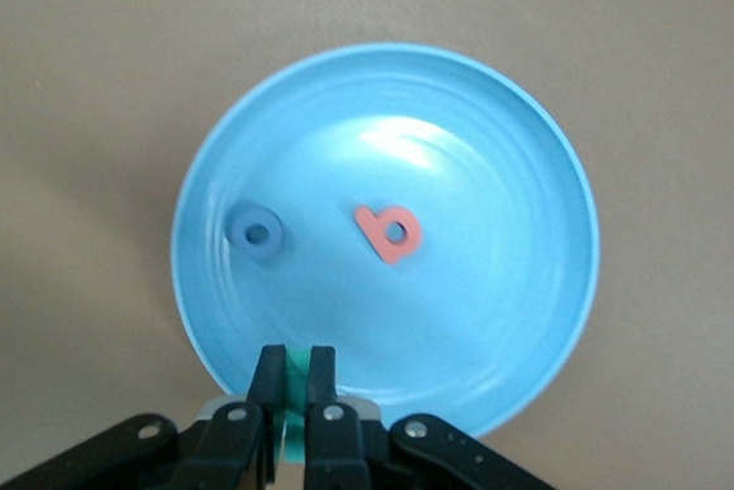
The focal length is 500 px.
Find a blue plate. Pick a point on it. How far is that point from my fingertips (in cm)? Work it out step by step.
Where the fingertips would meet: at (296, 375), depth ≈ 16.4 cm
Blue plate: at (454, 317), depth ≈ 25.5 cm
Ahead = object depth - fingertip depth = 25.5 - 16.4 = 9.1 cm
Right of the fingertips ≈ 7.5 cm
Down from the fingertips ≈ 0.4 cm
Total distance = √(ahead² + right² + down²) = √(9.1² + 7.5² + 0.4²) = 11.8 cm
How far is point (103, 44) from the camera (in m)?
0.24
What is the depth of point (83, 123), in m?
0.24
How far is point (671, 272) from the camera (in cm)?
25.8
